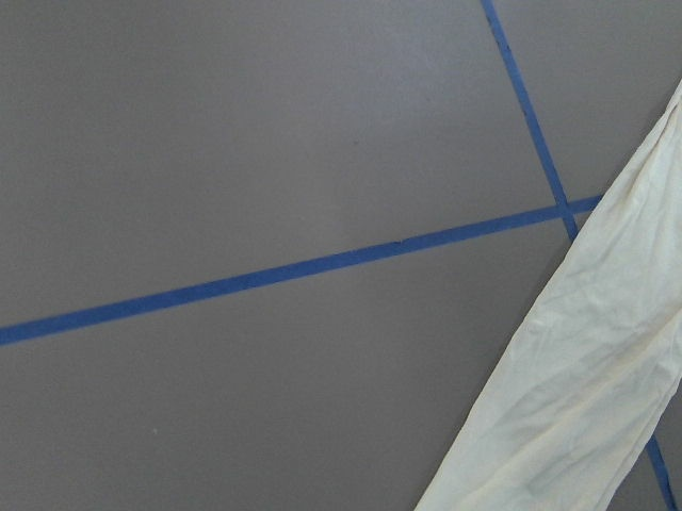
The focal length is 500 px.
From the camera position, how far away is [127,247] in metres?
0.254

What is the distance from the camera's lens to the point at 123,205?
25.8 centimetres

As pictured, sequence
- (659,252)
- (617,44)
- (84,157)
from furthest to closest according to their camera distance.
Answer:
1. (617,44)
2. (659,252)
3. (84,157)

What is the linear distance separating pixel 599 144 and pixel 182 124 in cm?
27.1

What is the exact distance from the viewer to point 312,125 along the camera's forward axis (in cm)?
29.1

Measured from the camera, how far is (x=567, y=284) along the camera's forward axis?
31.5 cm

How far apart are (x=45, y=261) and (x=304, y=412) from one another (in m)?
0.150

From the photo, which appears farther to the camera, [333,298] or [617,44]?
[617,44]

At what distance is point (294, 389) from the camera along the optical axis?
259 millimetres

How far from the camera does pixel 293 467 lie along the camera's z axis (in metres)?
0.252

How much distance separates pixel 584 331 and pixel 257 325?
20.4cm

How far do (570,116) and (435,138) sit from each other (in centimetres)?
10.3

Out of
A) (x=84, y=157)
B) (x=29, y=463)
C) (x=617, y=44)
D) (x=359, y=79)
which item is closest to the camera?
(x=29, y=463)

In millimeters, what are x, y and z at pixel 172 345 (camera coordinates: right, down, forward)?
(-85, 44, 248)

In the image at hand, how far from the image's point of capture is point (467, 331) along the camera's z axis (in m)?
0.290

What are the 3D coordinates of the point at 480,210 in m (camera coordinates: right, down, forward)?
(0.086, -0.030, 0.307)

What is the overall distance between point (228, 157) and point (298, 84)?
62 mm

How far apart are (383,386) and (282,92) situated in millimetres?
179

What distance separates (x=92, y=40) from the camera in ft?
0.892

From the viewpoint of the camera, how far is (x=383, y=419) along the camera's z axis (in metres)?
0.268

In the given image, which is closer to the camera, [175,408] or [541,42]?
[175,408]

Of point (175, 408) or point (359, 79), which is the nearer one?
point (175, 408)

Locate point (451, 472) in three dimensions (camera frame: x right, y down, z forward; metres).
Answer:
(0.060, 0.118, 0.272)
